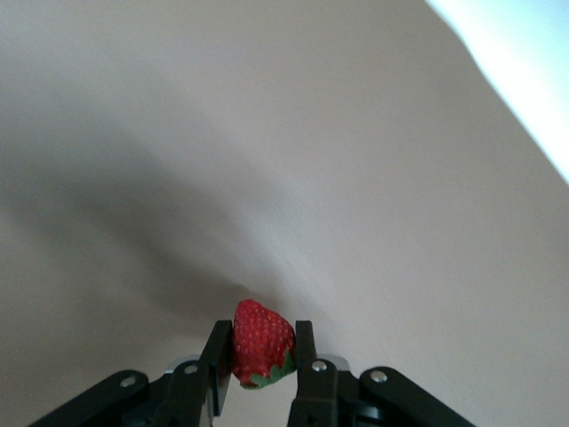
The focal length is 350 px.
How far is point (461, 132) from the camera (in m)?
0.200
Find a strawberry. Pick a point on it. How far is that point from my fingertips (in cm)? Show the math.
Where the fingertips would meet: at (264, 340), depth ~ 16.4 cm
Strawberry: at (260, 342), depth ~ 13.6 cm
Forward = object depth - fingertip depth = 13.6 - 16.4 = -2.8 cm
Right of the fingertips ~ 0.1 cm
Down from the fingertips ~ -0.9 cm
Total distance = sqrt(forward**2 + right**2 + down**2) = sqrt((-2.8)**2 + 0.1**2 + (-0.9)**2) = 2.9 cm
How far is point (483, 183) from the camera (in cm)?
20.4
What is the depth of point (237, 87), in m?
0.170
